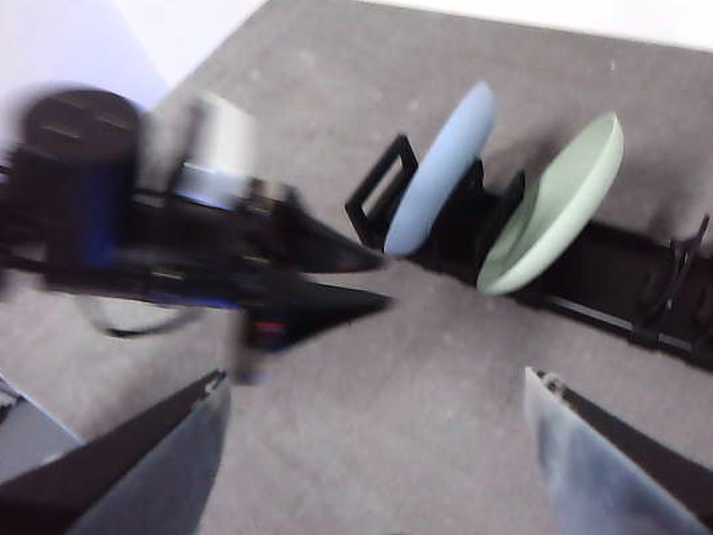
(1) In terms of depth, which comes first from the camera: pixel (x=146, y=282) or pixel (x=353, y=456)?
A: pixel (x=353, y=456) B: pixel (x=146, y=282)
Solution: B
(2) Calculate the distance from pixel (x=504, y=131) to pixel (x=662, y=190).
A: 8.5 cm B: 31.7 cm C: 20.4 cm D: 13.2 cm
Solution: C
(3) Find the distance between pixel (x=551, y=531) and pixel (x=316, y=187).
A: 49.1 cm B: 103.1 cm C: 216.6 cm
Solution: A
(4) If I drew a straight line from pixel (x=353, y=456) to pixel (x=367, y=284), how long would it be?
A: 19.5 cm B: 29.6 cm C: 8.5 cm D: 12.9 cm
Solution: A
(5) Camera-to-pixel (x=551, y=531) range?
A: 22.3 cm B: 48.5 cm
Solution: B
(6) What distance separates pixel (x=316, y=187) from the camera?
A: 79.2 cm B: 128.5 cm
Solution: A
